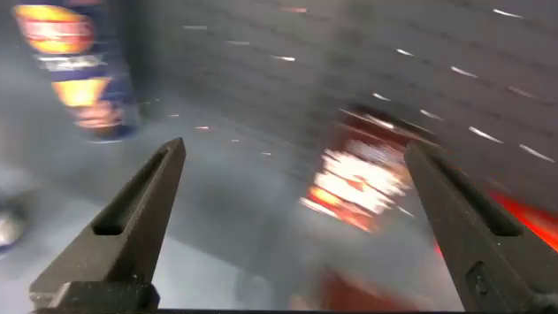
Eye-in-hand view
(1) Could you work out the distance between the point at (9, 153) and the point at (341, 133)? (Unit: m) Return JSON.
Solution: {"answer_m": 0.429}
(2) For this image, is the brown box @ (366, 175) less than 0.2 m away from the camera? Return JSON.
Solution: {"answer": false}
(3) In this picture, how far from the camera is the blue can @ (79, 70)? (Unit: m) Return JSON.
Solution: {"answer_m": 0.327}
